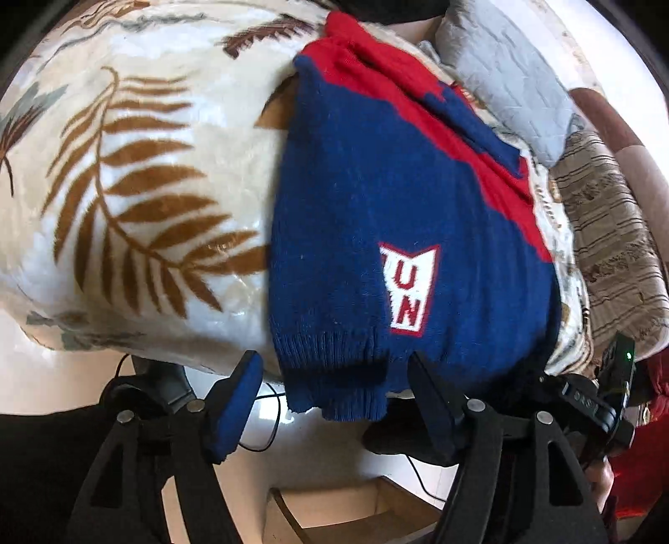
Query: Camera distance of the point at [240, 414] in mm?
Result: Approx. 82 millimetres
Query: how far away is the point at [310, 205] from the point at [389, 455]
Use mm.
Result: Approx. 640 millimetres
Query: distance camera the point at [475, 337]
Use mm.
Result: Approx. 165 millimetres
